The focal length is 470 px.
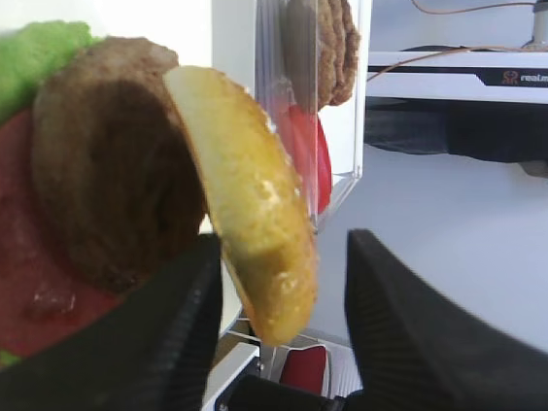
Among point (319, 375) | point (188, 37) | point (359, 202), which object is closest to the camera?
point (188, 37)

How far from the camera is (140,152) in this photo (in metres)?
0.152

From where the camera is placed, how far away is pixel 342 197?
15.86 inches

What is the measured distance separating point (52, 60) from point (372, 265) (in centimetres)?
11.1

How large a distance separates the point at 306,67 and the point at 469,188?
127.9cm

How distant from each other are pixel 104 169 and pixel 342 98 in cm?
25.3

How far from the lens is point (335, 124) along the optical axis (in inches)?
15.82

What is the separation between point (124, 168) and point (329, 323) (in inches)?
81.09

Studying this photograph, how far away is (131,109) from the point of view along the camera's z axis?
14.6 centimetres

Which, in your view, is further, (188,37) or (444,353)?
(188,37)

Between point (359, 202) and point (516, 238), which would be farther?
point (359, 202)

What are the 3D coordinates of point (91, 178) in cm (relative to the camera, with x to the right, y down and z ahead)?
(-5.1, -0.8, 13.4)

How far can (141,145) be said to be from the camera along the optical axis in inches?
6.00

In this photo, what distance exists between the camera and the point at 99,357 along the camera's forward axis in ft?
0.216

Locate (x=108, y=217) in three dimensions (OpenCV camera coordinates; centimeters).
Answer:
(-4.9, 0.3, 14.3)

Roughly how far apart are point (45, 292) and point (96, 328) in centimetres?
7.9

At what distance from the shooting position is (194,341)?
9.3 centimetres

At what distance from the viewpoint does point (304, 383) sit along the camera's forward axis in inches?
74.66

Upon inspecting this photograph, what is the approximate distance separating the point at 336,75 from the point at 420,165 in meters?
1.254

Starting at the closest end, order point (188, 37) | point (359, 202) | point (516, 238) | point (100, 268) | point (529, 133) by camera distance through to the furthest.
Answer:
point (100, 268) < point (188, 37) < point (529, 133) < point (516, 238) < point (359, 202)

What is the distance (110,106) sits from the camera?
138 mm

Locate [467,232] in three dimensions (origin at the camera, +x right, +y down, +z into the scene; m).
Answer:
(0.605, 0.084, 1.494)

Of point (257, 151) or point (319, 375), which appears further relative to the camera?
point (319, 375)
